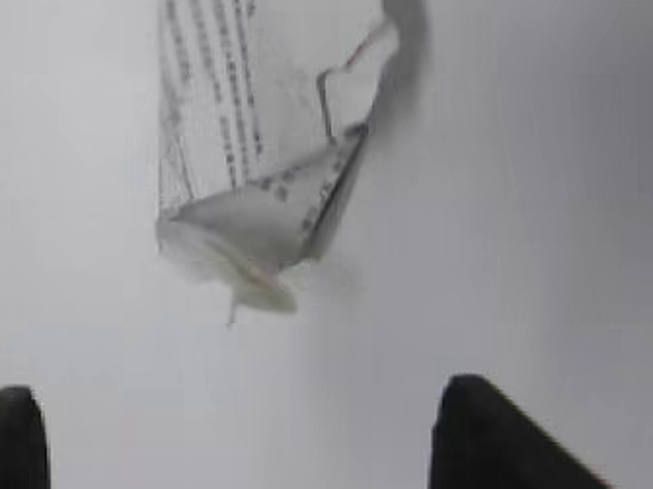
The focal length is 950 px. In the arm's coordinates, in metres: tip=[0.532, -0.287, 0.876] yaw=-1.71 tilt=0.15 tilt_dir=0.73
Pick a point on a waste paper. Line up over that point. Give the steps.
Waste paper: at (268, 98)
Going straight down, the gripper lands at: (282, 234)
Offset right in the image ≈ -0.002 m
Offset up in the image ≈ 0.032 m
Image right, in the arm's axes = (cos(yaw), sin(yaw)) = (cos(-1.71), sin(-1.71)) = (-0.139, -0.990)
Image up, in the arm's axes = (-sin(yaw), cos(yaw)) = (0.990, -0.139)
Move = offset right × image right + offset up × image up = -0.002 × (-0.139, -0.990) + 0.032 × (0.990, -0.139) = (0.032, -0.002) m
Goal = tip + move = (0.532, -0.287) + (0.032, -0.002) = (0.564, -0.289) m
Length of the move = √(0.032² + (-0.002)²) = 0.032 m
Already lined up (within 0.02 m)? 0.032 ≥ 0.02, so no
